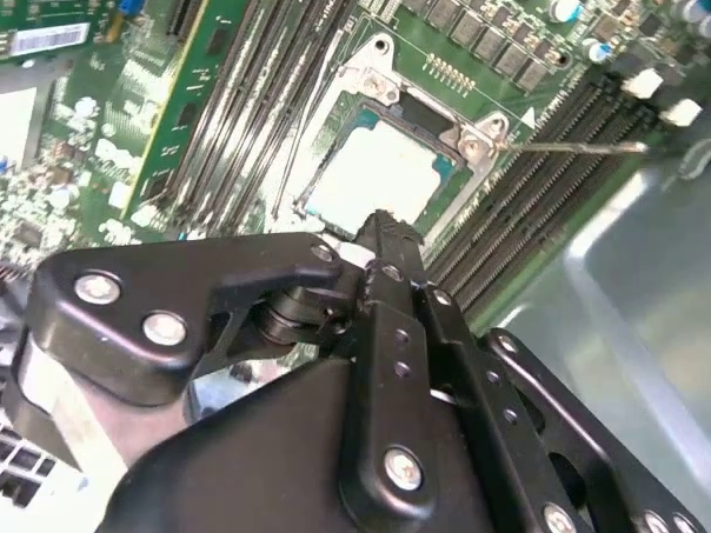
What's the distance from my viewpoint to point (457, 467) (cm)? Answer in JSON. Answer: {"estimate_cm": 7.6}
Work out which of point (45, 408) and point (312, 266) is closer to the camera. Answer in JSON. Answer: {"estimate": "point (45, 408)"}
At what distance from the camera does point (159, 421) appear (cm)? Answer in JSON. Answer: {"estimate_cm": 6.6}
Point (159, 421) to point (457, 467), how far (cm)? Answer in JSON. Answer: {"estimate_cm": 4.7}
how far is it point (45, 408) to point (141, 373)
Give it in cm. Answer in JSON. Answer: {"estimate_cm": 2.2}
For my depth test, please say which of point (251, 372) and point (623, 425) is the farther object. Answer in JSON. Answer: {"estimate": "point (251, 372)"}
